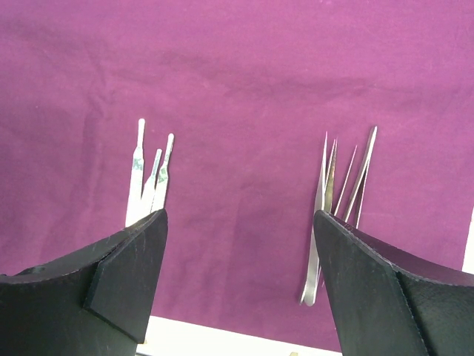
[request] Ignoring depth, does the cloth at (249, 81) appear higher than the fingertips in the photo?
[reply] Yes
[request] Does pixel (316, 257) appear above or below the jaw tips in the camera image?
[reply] Below
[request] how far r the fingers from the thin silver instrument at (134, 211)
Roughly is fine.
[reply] About 129 millimeters
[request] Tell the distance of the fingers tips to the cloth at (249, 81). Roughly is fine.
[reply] About 127 millimeters
